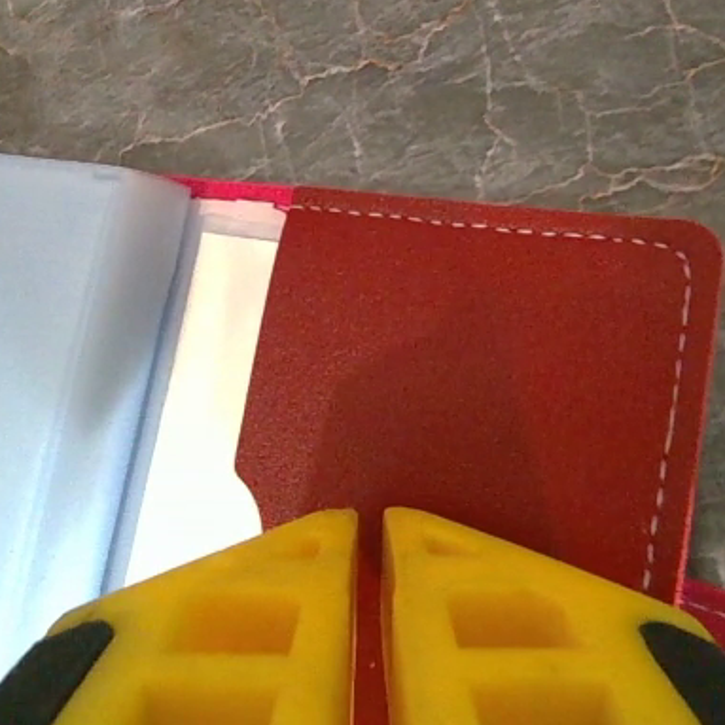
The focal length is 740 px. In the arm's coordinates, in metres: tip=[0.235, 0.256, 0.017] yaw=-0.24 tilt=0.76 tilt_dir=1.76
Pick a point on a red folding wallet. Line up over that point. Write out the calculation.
Red folding wallet: at (493, 368)
Spot straight below the gripper: (391, 538)
Gap right in the picture ≈ 0.015 m
Gap up in the picture ≈ 0.021 m
Picture right, in the arm's axes = (cos(yaw), sin(yaw)) = (cos(-0.24), sin(-0.24)) = (0.971, -0.238)
Picture up, in the arm's axes = (-sin(yaw), cos(yaw)) = (0.238, 0.971)
Move = gap right × picture right + gap up × picture up = 0.015 × (0.971, -0.238) + 0.021 × (0.238, 0.971) = (0.020, 0.017) m
New position = tip + move = (0.235, 0.256) + (0.020, 0.017) = (0.255, 0.273) m
Length of the move = √(0.020² + 0.017²) = 0.026 m
Already lined up (within 0.02 m)? 0.026 ≥ 0.02, so no
